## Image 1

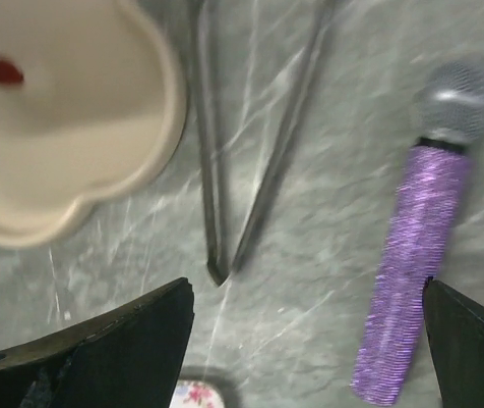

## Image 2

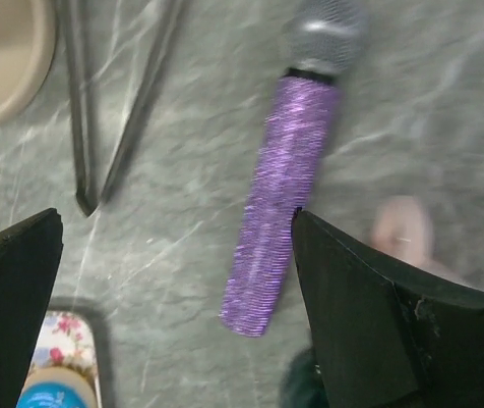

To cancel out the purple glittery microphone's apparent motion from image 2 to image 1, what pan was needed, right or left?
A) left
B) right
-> B
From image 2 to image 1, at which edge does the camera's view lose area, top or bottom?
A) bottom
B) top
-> A
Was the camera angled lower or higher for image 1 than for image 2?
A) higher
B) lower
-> A
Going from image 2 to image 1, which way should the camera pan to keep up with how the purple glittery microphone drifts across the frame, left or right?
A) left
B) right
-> B
